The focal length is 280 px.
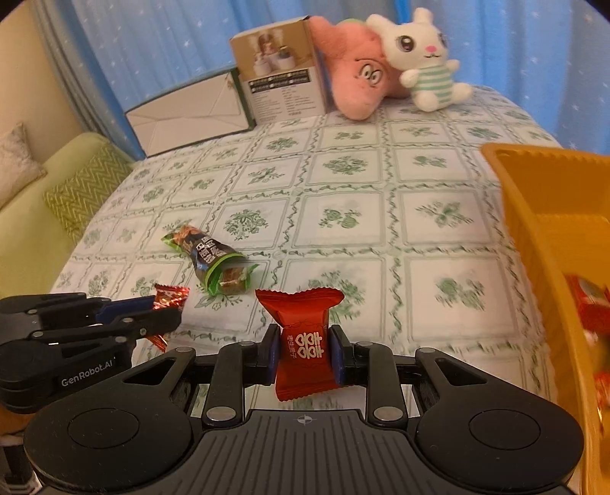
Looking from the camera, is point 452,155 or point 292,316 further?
point 452,155

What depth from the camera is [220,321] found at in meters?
0.224

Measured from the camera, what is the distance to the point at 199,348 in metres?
0.211

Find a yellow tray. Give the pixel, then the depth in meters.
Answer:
(534, 198), 0.200 meters

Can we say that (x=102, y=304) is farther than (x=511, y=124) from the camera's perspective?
No

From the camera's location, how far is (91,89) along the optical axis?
86.6 cm

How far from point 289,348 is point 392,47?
0.441 metres

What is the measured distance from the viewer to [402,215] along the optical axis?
0.823ft

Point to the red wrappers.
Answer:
(589, 305)

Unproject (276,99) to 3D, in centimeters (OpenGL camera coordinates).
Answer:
(-4.8, 29.0, -44.2)

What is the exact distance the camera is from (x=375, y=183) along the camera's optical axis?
0.288 metres

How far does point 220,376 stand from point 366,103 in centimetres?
41.2

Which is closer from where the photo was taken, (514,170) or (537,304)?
(537,304)

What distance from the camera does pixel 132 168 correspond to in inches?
42.41

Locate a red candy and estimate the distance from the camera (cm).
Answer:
(303,343), 12.5 cm

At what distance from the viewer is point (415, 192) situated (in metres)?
0.266

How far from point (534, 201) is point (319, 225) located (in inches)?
8.53

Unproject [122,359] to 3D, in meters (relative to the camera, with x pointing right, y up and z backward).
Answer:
(-0.095, -0.050, -0.122)

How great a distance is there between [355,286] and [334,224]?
2.93 inches

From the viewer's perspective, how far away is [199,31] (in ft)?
1.967
